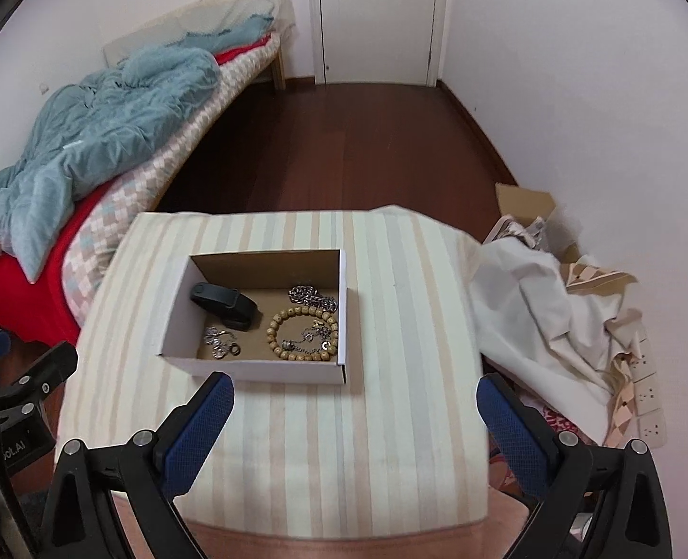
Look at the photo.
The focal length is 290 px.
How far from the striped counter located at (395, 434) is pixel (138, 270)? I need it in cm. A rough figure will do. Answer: Around 43cm, point to point.
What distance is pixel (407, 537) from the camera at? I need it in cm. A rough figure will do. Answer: Approximately 19cm.
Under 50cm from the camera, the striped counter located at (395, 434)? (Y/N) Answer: Y
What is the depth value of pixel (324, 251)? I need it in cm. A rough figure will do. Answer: 30cm from the camera.
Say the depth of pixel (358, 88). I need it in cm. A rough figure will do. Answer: 186cm.
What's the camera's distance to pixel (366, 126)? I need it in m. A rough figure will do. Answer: Approximately 1.48m.
